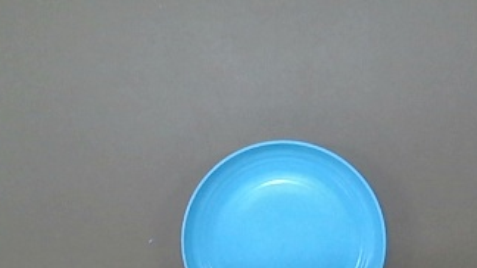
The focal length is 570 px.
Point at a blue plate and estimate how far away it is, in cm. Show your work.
Pixel: (281, 226)
Edges: (181, 241), (384, 241)
Span in the image = 384 - 181 = 203 px
Physical span ≈ 19.6 cm
Distance from the camera = focal length * physical span / span in the image = 570 * 19.6 / 203 = 55.0 cm
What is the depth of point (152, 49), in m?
0.555
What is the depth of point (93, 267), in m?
0.581
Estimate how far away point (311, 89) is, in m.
0.557
